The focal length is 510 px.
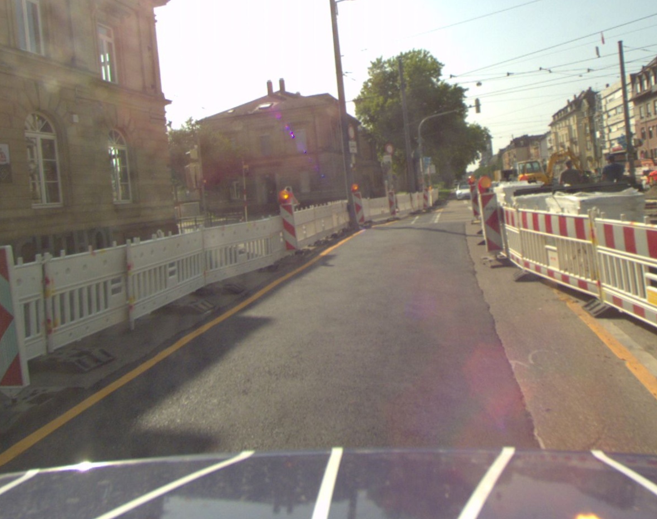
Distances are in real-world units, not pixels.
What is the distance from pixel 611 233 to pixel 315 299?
4.03 metres

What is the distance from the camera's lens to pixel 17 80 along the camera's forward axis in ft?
43.3

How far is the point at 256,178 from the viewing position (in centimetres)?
4891

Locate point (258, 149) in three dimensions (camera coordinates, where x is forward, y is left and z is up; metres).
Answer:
(48.56, 6.75, 10.73)

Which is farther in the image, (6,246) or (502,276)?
(6,246)

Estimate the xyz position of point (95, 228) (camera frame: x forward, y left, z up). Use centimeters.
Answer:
(1606, 728, 102)

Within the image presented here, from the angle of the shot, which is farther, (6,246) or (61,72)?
(61,72)

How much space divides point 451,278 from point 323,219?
7.67m

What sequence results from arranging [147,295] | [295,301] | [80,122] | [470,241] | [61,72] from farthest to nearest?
1. [80,122]
2. [61,72]
3. [470,241]
4. [295,301]
5. [147,295]

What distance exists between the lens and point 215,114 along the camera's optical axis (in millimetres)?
49702

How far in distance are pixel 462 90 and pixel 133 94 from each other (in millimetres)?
44415

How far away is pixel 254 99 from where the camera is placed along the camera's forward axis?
51.8 meters

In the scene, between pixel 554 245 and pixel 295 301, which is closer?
pixel 554 245

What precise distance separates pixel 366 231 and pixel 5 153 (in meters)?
10.0

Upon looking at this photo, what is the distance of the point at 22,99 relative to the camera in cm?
1333

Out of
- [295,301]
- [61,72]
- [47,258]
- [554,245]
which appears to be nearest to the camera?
[554,245]

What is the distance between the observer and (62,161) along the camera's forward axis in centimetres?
1485

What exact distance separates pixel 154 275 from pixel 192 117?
128 feet

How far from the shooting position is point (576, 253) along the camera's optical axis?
577 centimetres

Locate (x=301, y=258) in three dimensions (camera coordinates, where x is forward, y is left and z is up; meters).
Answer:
(11.96, 0.61, 0.05)

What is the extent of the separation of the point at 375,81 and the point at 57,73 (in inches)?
1822

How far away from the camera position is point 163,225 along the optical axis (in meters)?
20.3

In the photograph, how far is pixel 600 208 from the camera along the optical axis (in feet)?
18.2
